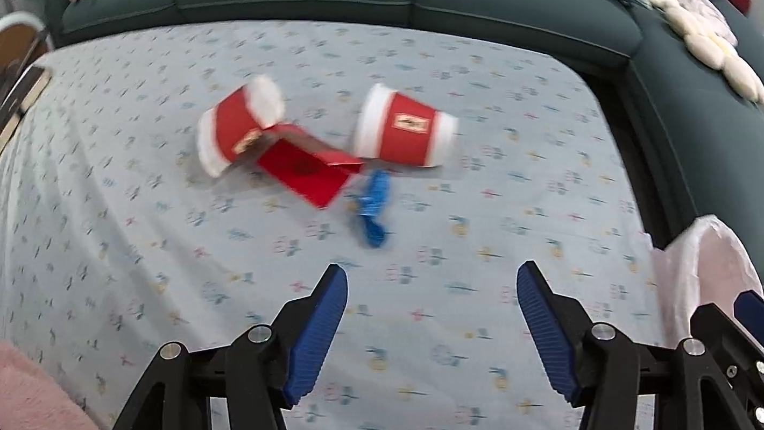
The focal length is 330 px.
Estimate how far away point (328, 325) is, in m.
0.095
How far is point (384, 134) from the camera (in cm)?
29.4
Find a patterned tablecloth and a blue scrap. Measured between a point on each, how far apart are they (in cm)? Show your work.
Patterned tablecloth: pixel (160, 240), depth ≈ 22.6 cm
Blue scrap: pixel (373, 210), depth ≈ 27.4 cm
Difference across the image ≈ 20.2 cm
Depth difference = 27.4 − 22.6 = 4.8 cm
Distance = √(difference across the image² + depth difference²) = √(20.2² + 4.8²) = 20.8 cm
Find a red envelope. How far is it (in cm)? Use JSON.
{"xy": [305, 167], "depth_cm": 29.8}
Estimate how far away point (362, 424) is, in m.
0.189
